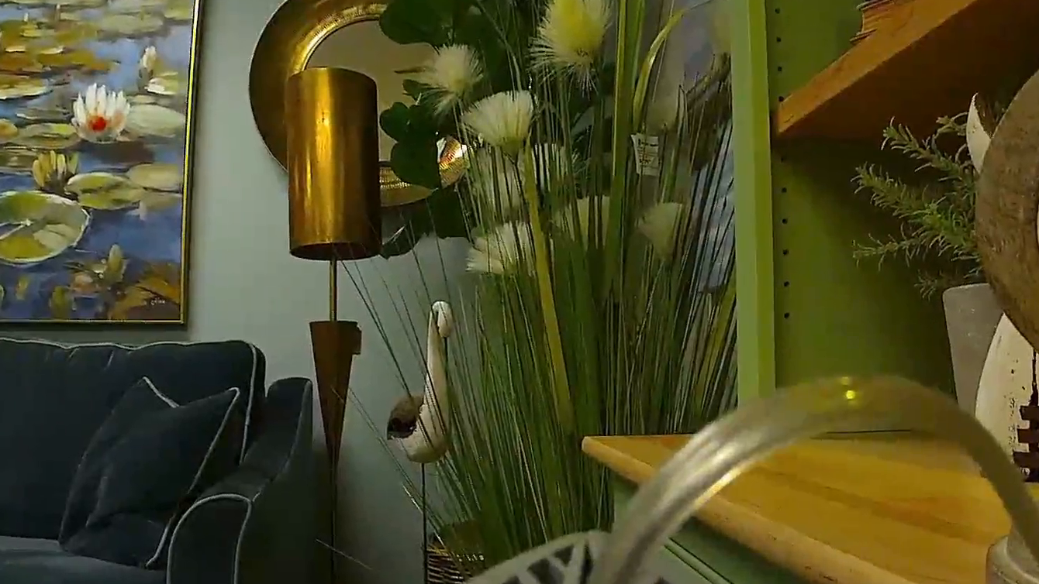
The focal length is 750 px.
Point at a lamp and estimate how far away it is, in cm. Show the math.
Position in the image: (327, 100)
Edge pixels: (329, 67), (340, 440)
Apparent size = sqrt((340 - 329)^2 + (440 - 67)^2) = 373 px
Real size: about 88.3 cm
Depth = focal length * real size / apparent size = 750 * 88.3 / 373 = 177.5 cm
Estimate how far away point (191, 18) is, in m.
2.097
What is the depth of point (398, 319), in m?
2.242
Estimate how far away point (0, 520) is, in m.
1.494
